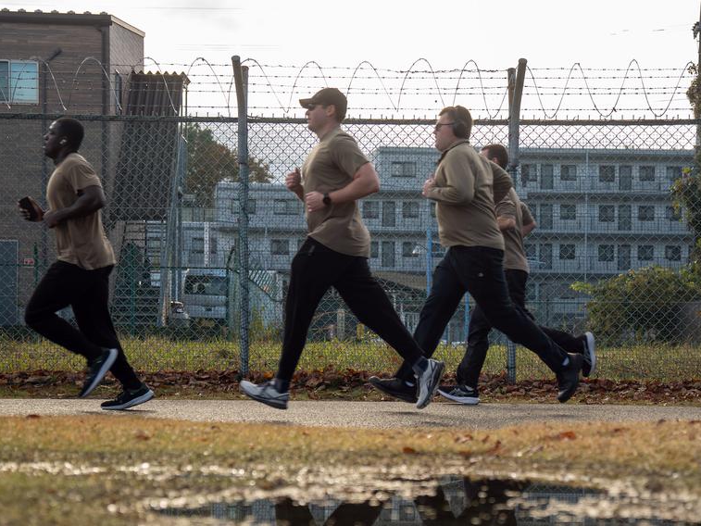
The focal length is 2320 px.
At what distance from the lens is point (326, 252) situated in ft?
46.0

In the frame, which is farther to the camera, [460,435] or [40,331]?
[40,331]

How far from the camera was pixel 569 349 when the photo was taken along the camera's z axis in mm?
16817

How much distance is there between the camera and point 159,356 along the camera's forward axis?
67.4 feet

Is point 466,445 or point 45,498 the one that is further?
point 466,445

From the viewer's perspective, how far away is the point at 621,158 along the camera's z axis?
2512 cm

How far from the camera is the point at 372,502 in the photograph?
865 centimetres

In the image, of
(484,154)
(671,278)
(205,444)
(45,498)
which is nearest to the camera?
(45,498)

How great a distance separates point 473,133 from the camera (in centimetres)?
1953

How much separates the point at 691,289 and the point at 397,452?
15.6 metres

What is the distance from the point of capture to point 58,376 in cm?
1909

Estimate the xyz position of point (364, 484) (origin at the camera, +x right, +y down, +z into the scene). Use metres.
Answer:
(0.06, 0.89, 9.30)

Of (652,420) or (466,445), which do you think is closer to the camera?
(466,445)

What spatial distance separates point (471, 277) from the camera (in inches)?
591

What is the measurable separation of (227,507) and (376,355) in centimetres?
1250

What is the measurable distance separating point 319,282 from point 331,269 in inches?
4.1

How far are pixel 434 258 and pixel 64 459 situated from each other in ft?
62.6

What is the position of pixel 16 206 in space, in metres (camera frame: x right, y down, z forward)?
(-6.82, -1.16, 47.42)

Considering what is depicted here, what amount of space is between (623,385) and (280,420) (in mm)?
5477

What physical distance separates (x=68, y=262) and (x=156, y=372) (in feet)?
15.3

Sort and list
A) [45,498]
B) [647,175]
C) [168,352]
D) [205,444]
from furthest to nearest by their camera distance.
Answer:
[647,175], [168,352], [205,444], [45,498]

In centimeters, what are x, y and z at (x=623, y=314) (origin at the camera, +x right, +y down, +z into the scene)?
(289, 54, 2457)

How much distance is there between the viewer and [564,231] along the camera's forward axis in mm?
26428
